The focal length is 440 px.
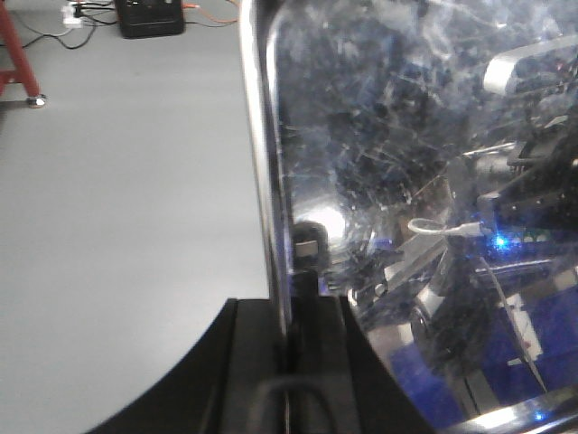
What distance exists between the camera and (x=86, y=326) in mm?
1112

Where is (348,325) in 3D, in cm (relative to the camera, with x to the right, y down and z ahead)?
(1.5, 2.8, 9.9)

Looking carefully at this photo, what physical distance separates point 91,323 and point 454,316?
1.119 metres

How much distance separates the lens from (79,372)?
3.117 feet

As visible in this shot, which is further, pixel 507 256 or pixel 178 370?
pixel 507 256

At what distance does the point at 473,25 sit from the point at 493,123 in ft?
0.147

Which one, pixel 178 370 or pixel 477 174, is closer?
pixel 178 370

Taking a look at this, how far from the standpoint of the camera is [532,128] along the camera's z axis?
7.37 inches

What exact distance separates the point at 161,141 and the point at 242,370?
5.601ft

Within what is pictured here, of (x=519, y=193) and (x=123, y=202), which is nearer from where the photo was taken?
(x=519, y=193)

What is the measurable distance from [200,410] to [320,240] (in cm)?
10.0

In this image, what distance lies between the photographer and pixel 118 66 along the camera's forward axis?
2050 millimetres

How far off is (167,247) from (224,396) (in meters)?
1.577

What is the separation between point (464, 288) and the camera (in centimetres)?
20.9

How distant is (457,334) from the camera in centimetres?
22.2

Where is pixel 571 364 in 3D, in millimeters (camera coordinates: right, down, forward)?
(146, 83, 223)

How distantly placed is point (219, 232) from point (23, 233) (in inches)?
26.08

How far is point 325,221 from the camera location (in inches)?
6.50

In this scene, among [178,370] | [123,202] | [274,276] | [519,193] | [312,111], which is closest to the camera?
[178,370]

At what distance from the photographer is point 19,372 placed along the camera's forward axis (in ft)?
3.477

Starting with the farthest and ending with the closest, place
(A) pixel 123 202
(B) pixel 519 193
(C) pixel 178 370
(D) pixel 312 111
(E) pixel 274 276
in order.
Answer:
(A) pixel 123 202
(B) pixel 519 193
(D) pixel 312 111
(E) pixel 274 276
(C) pixel 178 370

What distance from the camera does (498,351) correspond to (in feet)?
0.744

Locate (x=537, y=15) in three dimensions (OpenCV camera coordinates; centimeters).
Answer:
(9.0, -6.3, 15.5)
